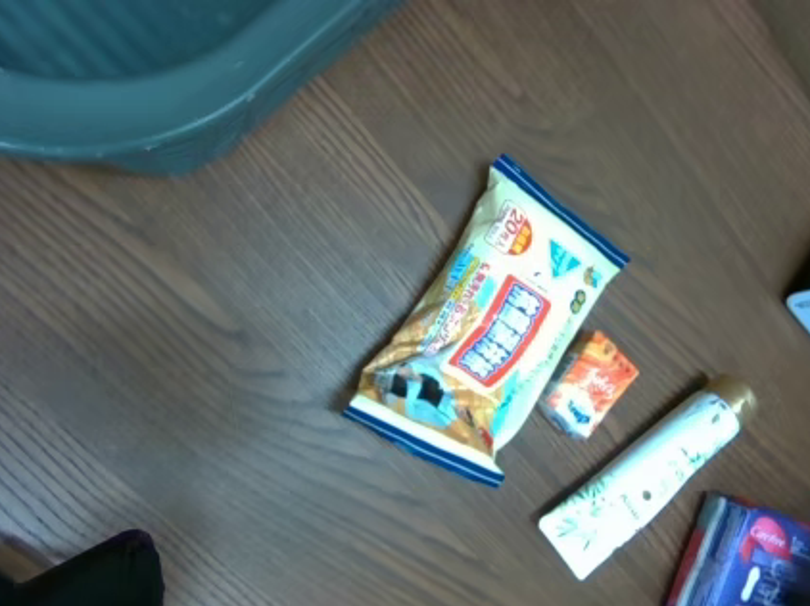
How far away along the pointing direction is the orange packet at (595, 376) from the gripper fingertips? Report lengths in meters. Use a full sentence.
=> Looking down the gripper's axis, the fingertips are behind the orange packet at (595, 376) by 0.365 m.
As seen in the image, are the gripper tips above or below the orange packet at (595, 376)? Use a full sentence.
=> The gripper tips appear below the orange packet at (595, 376) in the image.
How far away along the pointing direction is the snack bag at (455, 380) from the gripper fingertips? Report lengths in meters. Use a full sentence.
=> Looking down the gripper's axis, the fingertips are behind the snack bag at (455, 380) by 0.334 m.
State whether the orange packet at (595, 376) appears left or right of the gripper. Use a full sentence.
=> Aligning the TCP with the orange packet at (595, 376) requires a shift to the right.
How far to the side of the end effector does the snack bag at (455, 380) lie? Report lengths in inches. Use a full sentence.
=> For the fingers to line up with the snack bag at (455, 380), the hand should shift 0.6 in left.
